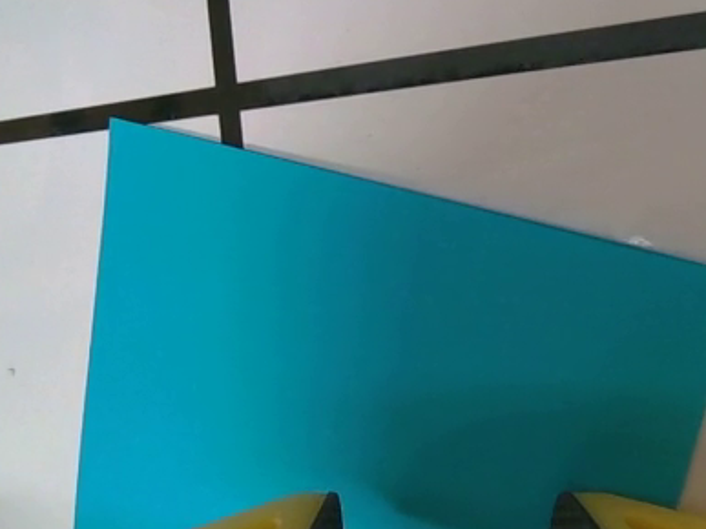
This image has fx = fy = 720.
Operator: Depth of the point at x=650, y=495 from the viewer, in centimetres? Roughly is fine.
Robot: 8
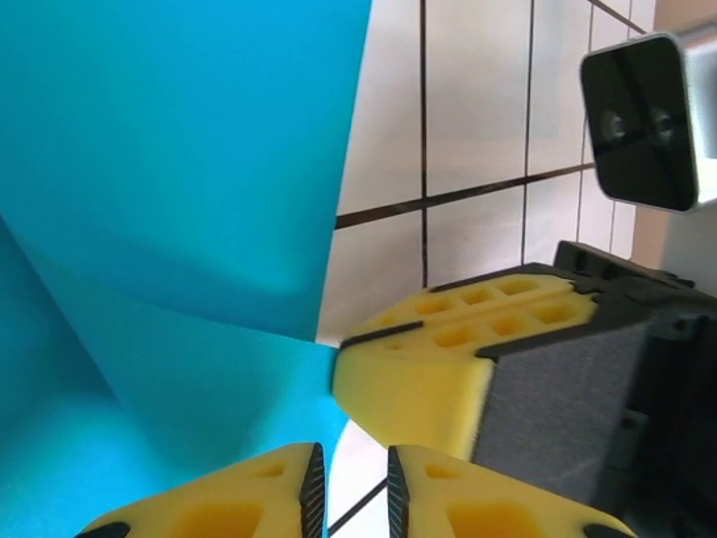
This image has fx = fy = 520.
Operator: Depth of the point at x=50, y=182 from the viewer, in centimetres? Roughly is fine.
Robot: 9
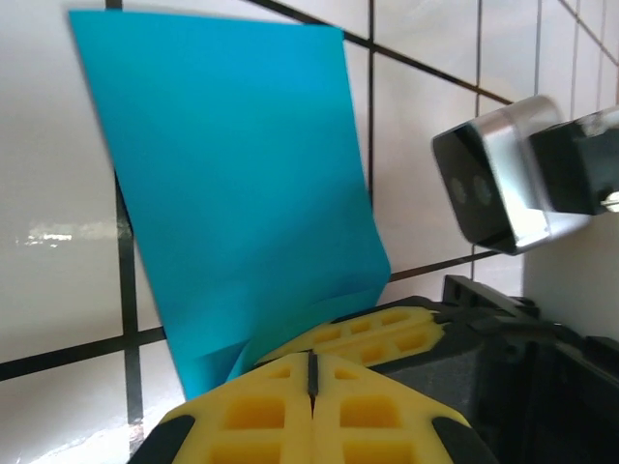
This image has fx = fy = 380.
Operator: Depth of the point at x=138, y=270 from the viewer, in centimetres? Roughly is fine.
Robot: 10
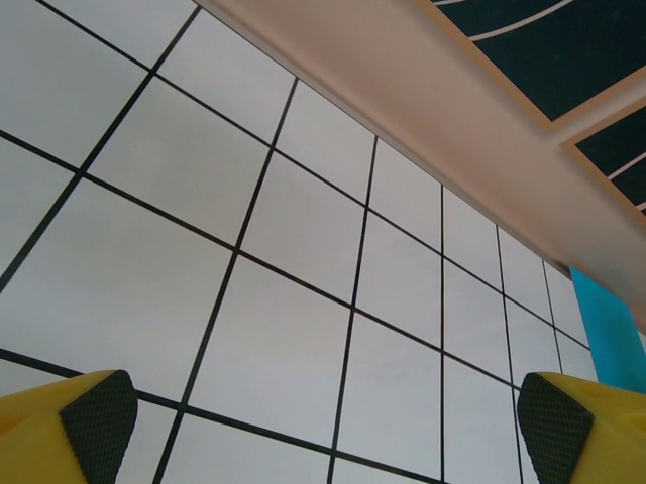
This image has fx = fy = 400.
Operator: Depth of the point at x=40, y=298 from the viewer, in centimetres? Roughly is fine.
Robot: 19
